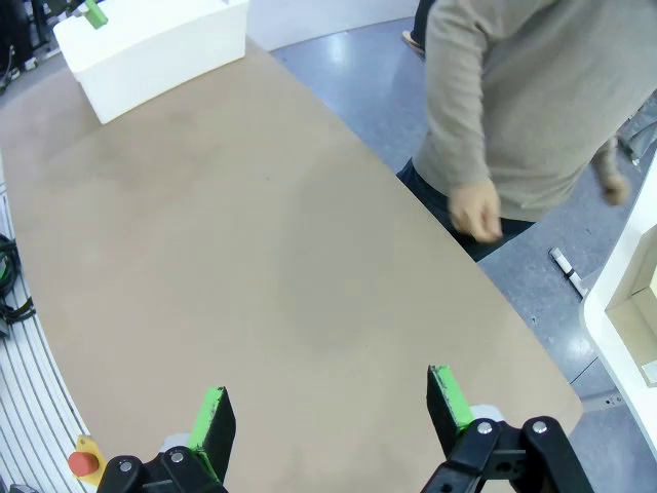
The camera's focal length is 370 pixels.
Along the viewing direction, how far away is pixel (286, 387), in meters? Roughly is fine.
The depth is 0.42 m.
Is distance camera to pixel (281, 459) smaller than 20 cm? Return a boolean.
false
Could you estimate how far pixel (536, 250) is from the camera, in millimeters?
Maybe 1450 mm.
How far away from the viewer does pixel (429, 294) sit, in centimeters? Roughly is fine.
It's roughly 47 cm from the lens.
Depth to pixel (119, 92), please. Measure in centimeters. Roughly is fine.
Its depth is about 52 cm.
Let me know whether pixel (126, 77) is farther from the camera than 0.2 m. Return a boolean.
true
